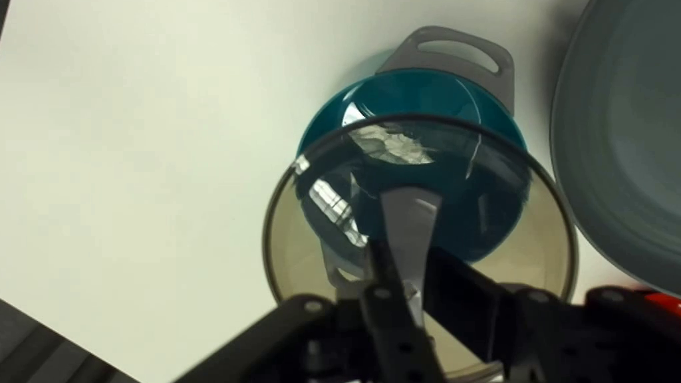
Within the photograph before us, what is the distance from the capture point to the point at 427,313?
0.529 feet

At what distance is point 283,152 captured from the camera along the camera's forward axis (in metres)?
0.337

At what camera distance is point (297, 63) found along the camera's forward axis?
0.310 meters

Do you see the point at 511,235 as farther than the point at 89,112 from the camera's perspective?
No

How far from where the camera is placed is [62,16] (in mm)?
317

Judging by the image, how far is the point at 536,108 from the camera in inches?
11.89

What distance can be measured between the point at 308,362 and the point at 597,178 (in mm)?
242

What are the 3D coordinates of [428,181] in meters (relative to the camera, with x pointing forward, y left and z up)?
(0.174, -0.031, 0.004)

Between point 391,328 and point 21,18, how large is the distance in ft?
1.127

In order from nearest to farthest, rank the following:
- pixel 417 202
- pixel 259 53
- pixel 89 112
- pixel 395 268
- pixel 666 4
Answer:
pixel 395 268 < pixel 417 202 < pixel 666 4 < pixel 259 53 < pixel 89 112

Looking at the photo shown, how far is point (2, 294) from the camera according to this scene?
43.8 cm

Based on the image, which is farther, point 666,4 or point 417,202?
point 666,4

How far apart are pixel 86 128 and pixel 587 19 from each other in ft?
1.067

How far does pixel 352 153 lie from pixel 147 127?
0.221 metres

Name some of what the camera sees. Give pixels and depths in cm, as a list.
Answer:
- lid (544, 249): 18.0 cm
- blue pot (421, 93): 21.8 cm

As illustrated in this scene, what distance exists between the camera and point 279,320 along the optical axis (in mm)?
113

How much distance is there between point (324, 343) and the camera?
115mm

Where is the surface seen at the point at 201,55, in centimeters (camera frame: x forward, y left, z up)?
(31.6, 9.0, 8.8)
